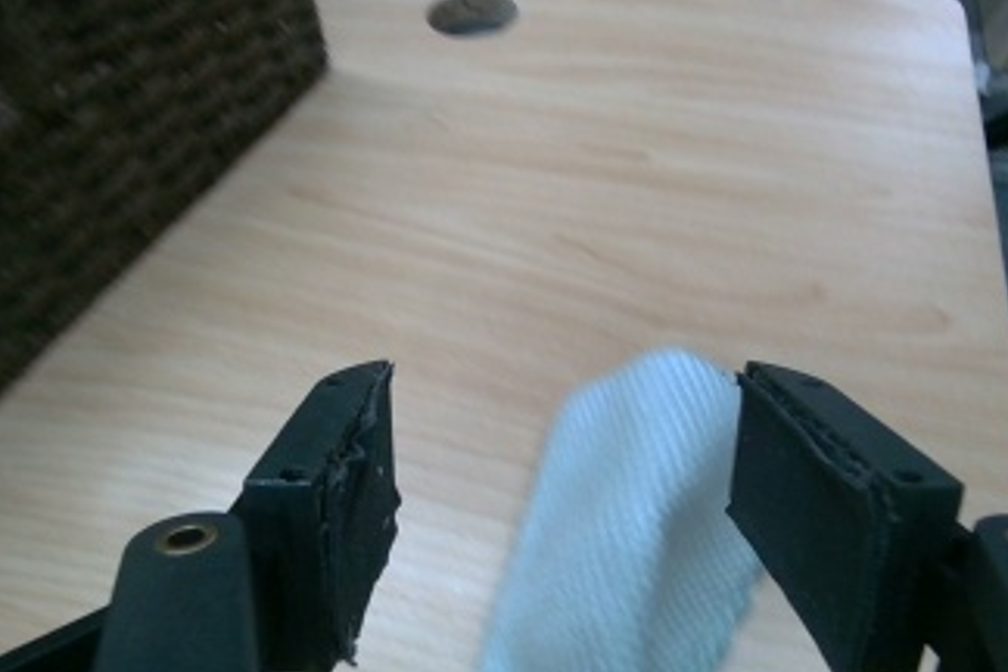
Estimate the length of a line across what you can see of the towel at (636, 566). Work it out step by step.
Actual size ~ 6.4 cm
Endpoints: (520, 527), (747, 604)
Size in pixels = sqrt((747 - 520)**2 + (604 - 527)**2) = 240 px
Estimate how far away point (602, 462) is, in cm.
18.4
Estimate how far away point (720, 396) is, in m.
0.181
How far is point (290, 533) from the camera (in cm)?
7.0
